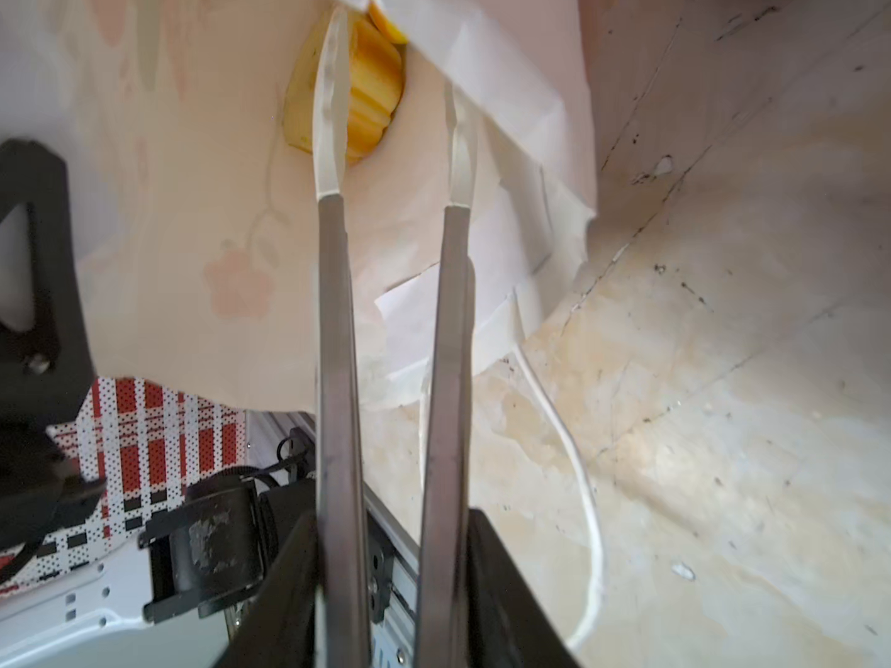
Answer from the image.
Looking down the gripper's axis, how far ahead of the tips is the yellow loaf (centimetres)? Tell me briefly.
Something like 18.4 cm.
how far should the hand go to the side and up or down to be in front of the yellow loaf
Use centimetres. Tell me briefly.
0.7 cm to the left and 6.9 cm up, then it's aligned.
